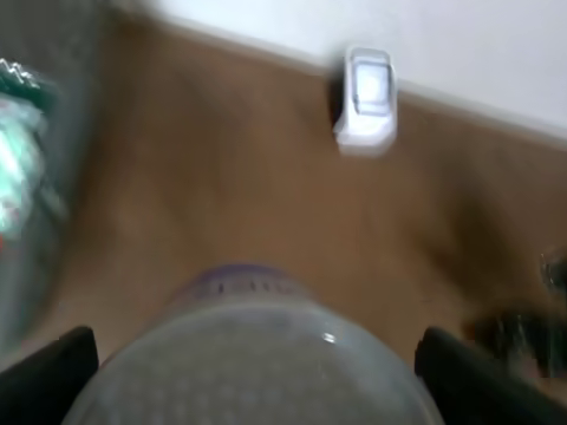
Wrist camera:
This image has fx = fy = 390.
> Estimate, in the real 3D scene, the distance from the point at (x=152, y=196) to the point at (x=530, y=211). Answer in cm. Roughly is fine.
70 cm.
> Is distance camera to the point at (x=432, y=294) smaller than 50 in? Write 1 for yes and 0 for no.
1
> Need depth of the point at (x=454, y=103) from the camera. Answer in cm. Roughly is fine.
78 cm.
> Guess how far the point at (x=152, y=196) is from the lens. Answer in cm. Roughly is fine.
53 cm.
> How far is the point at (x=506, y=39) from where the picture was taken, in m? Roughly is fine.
0.62 m.
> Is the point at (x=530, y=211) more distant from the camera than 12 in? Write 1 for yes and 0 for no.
1
